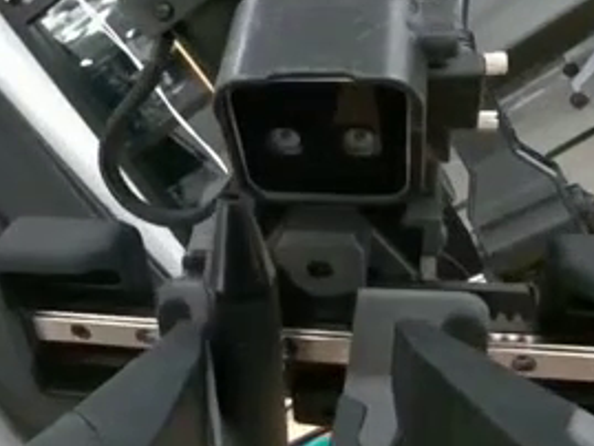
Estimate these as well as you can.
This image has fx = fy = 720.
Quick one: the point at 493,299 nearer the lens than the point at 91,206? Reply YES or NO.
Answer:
YES
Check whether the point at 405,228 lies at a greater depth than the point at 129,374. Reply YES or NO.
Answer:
YES
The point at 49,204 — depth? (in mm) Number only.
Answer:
3305
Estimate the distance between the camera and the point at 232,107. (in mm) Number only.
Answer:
155
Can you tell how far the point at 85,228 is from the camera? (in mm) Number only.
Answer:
182
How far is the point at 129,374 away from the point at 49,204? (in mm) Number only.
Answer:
3425
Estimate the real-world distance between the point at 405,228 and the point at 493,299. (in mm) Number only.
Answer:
25
